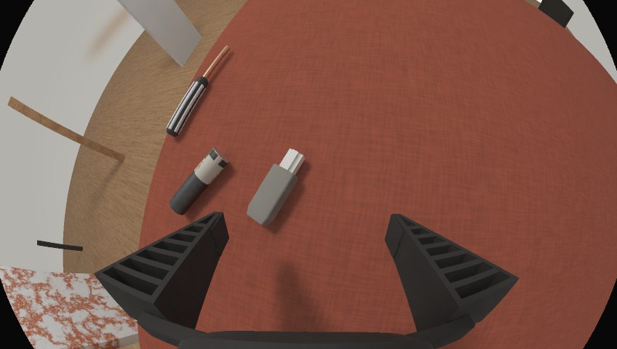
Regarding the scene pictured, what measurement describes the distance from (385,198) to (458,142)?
77 mm

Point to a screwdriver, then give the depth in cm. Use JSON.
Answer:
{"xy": [192, 98], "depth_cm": 18.4}

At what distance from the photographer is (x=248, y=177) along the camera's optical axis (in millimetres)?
156

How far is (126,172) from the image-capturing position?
1237 millimetres

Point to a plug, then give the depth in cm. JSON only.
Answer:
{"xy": [275, 188], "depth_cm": 13.4}

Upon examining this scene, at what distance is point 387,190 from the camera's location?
0.131m

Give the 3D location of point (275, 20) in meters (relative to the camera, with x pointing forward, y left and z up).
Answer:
(0.214, 0.044, 0.206)

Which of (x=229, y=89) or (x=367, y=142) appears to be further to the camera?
(x=229, y=89)

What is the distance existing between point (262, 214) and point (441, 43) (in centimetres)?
24.7

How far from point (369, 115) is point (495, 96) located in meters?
0.142

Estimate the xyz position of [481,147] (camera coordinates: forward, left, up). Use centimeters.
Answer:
(12.2, -14.1, 2.2)

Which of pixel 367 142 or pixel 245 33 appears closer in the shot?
pixel 367 142

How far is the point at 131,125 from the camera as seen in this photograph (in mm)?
1411

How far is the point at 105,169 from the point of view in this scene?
138.2 cm

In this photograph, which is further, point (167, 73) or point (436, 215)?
point (167, 73)

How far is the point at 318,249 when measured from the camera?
0.428ft

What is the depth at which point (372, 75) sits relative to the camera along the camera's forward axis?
0.520 ft

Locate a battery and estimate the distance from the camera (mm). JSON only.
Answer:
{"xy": [198, 181], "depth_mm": 147}

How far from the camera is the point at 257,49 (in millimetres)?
200

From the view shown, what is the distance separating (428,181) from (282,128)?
12.0cm
